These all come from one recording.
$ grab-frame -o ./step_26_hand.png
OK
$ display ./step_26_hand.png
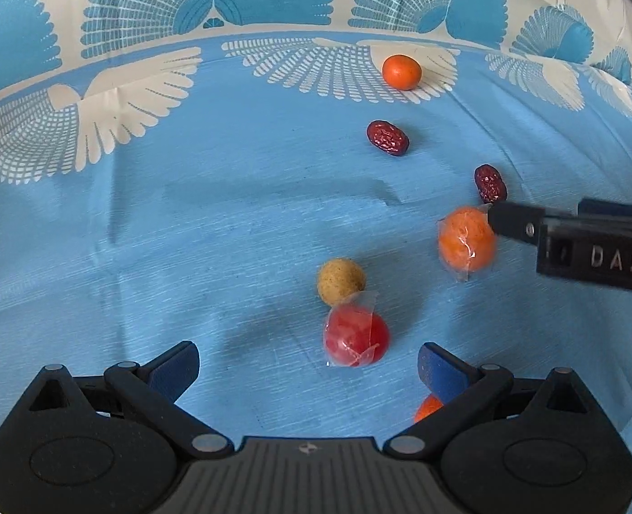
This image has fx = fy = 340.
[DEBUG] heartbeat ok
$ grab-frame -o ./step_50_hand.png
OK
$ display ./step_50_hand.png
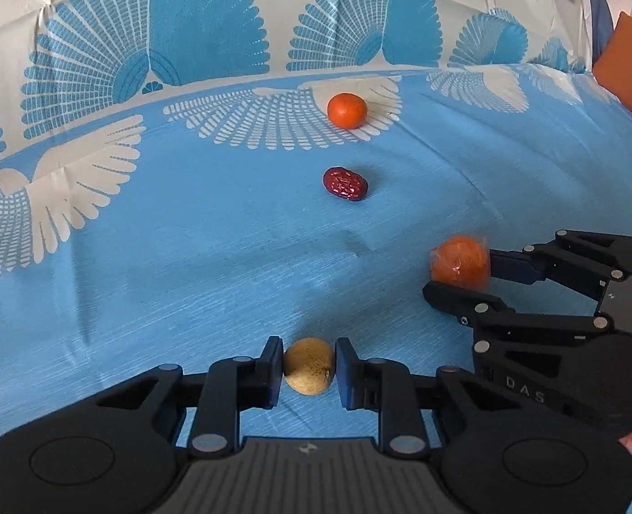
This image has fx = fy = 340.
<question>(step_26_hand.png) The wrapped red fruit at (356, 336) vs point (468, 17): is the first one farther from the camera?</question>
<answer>No</answer>
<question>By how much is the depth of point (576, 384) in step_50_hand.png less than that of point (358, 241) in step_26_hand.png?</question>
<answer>10.8 centimetres</answer>
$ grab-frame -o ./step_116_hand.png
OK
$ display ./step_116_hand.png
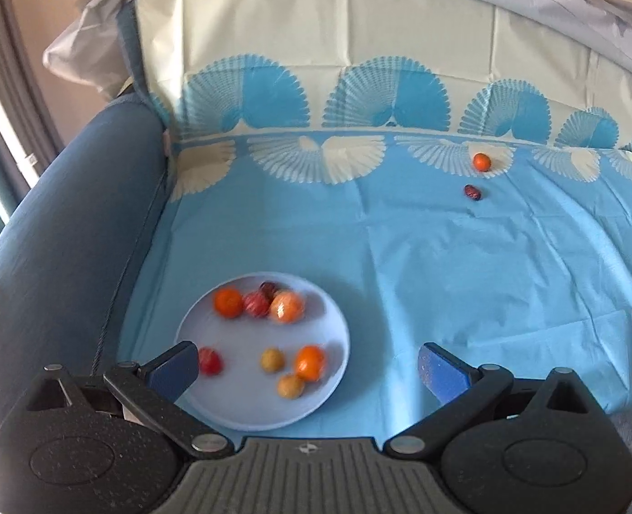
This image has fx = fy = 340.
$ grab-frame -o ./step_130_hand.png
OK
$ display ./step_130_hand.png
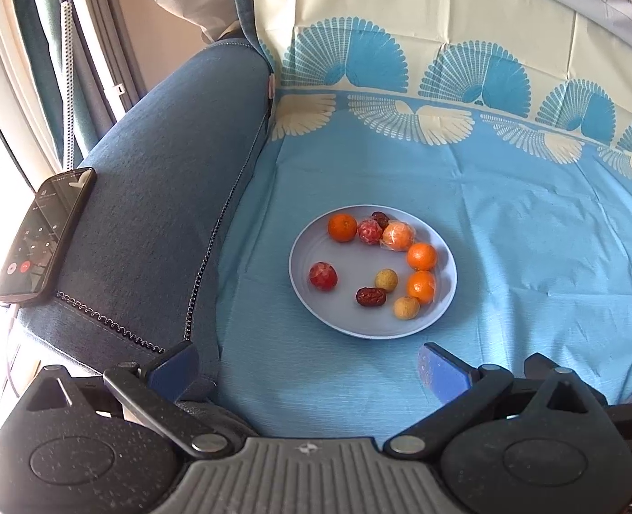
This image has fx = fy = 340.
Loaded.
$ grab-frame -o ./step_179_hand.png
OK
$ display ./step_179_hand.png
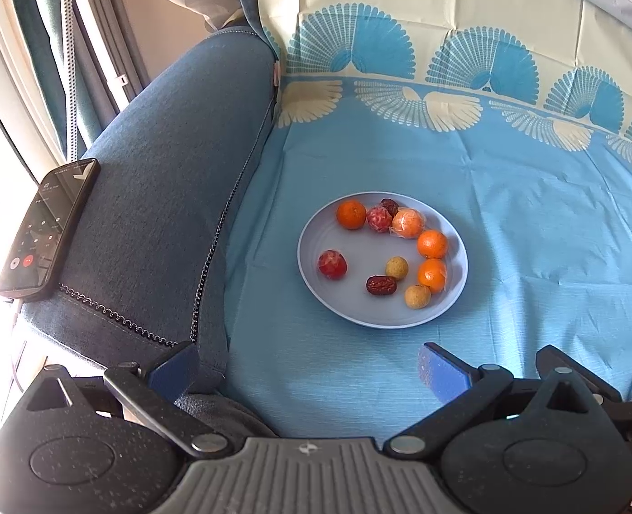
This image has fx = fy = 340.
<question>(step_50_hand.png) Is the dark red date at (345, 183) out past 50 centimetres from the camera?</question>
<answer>No</answer>
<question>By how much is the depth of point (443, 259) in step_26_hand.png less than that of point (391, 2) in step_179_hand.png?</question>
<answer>31.5 centimetres</answer>
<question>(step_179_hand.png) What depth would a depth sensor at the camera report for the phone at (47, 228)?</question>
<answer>~22.9 centimetres</answer>
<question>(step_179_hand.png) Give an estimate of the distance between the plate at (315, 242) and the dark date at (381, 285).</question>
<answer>~9.8 centimetres</answer>
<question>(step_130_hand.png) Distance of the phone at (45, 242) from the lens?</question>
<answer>~22.8 centimetres</answer>
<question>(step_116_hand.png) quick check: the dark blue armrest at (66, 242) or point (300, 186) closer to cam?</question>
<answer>The dark blue armrest at (66, 242)</answer>
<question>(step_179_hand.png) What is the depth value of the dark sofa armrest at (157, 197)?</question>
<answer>~29.5 centimetres</answer>
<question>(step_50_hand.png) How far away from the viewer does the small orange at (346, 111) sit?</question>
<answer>~29.0 centimetres</answer>
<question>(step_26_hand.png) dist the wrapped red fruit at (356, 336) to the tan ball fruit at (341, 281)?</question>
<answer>~3.0 centimetres</answer>
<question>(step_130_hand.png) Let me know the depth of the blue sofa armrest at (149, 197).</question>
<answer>~30.3 centimetres</answer>
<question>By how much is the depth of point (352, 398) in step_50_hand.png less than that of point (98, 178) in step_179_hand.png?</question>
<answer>17.7 centimetres</answer>
